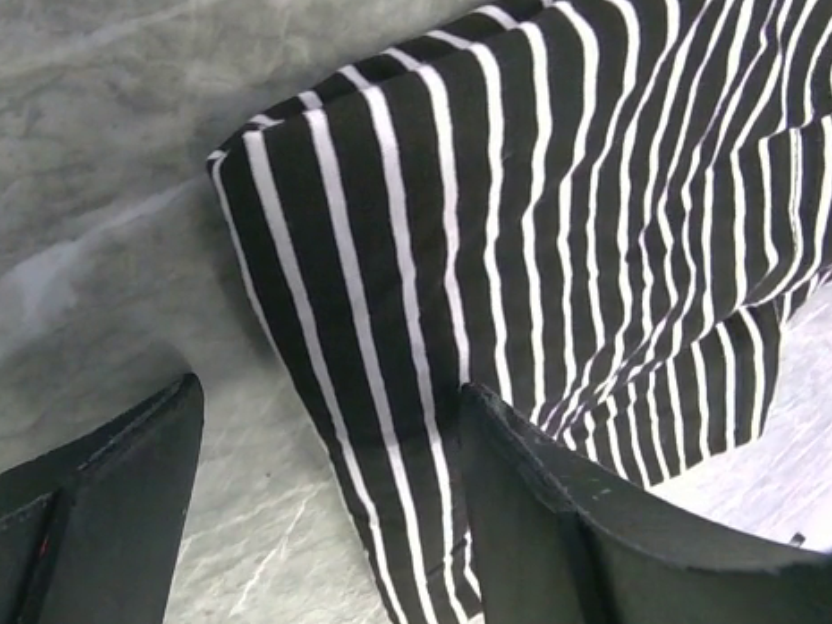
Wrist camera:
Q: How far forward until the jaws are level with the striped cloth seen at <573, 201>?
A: Around 3.9 cm
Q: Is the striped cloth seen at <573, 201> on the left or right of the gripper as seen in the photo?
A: Right
